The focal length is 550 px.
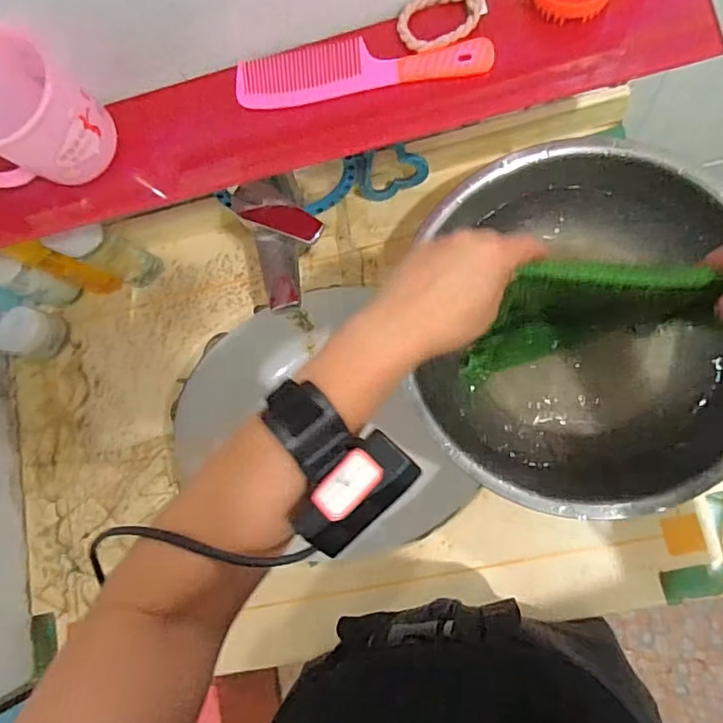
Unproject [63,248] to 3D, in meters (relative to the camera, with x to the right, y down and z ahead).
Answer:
(-0.308, -0.118, 0.584)

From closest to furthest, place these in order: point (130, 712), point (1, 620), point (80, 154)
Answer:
point (130, 712) → point (80, 154) → point (1, 620)

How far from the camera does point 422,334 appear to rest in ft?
1.09

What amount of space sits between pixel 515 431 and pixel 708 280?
0.25m

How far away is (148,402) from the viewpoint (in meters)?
0.68

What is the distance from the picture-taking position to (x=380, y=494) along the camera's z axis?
11.55 inches

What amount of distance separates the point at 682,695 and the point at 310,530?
4.296ft

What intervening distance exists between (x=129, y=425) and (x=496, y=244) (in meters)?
0.52

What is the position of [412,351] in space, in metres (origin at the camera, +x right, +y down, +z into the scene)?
(0.031, -0.006, 0.332)

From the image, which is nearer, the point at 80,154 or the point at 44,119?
the point at 44,119

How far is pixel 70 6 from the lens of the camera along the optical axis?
1.262 ft

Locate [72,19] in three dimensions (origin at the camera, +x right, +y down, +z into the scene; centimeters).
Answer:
(-20.3, -24.2, 39.5)

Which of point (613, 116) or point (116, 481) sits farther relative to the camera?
point (116, 481)

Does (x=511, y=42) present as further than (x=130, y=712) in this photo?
Yes

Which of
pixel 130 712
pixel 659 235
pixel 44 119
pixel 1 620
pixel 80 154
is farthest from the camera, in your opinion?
pixel 1 620

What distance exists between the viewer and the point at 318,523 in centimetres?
29.1

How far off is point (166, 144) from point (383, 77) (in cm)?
22.0

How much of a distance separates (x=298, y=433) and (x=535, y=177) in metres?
0.42

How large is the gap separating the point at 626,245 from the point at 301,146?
0.36 metres

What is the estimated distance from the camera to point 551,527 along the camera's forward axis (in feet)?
1.86

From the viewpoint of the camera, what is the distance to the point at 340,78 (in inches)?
17.10

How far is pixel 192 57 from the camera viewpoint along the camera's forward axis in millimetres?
447

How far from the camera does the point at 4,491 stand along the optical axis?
0.68 meters
